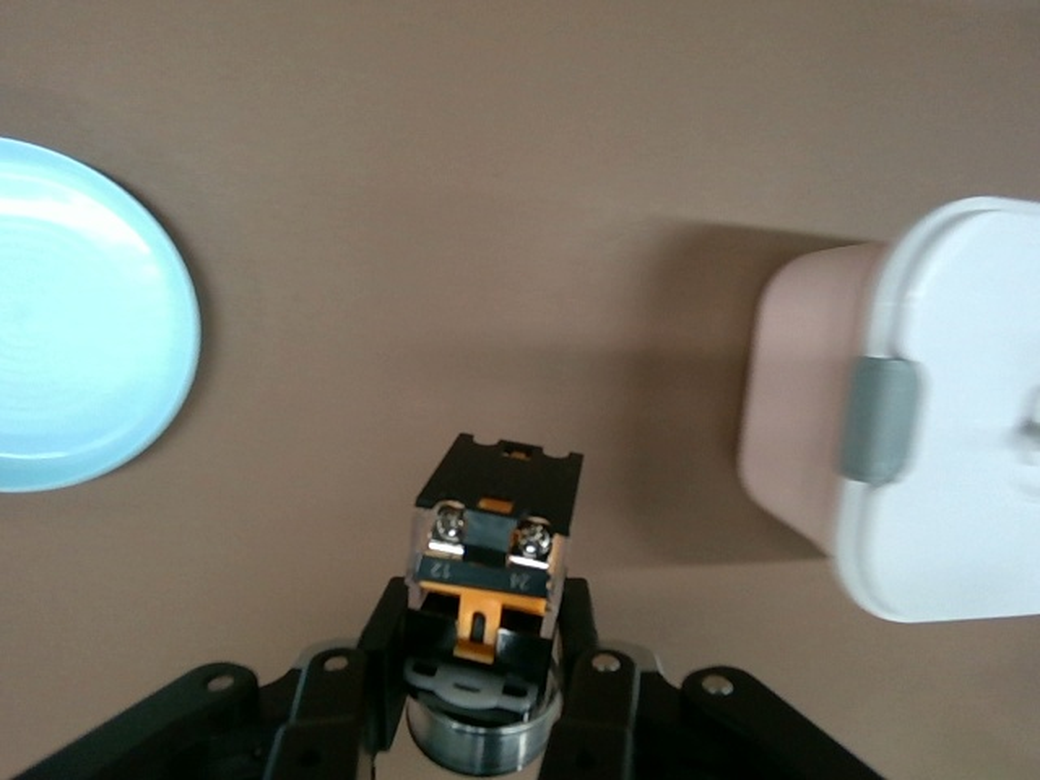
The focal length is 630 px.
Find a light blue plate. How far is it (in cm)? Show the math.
Position in the image: (99, 309)
Endpoints: (99, 174), (99, 473)
Apparent size = 473 − 174 = 299 px
Actual size ≈ 16.3 cm
Depth = focal length × actual size / apparent size = 630 × 16.3 / 299 = 34.3 cm
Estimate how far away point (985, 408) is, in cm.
33.7
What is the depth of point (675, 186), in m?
0.431
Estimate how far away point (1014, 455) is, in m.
0.351
